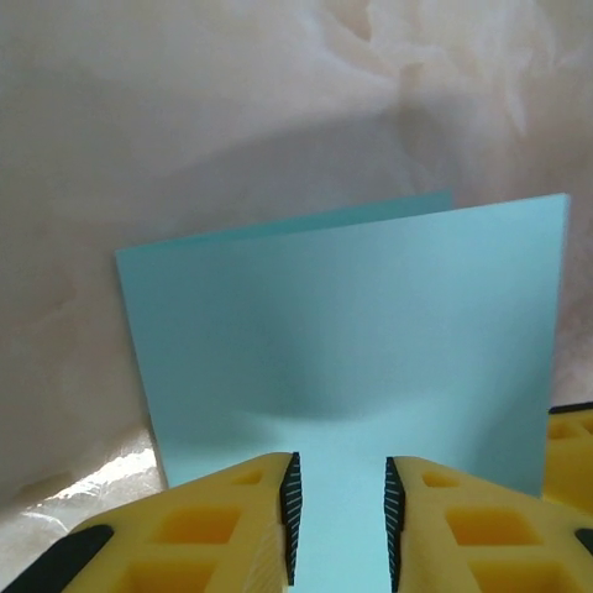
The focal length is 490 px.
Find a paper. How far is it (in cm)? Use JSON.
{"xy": [350, 346], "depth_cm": 10.3}
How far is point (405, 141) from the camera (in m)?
0.126
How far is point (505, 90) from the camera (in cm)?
14.6
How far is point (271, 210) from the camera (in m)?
0.107
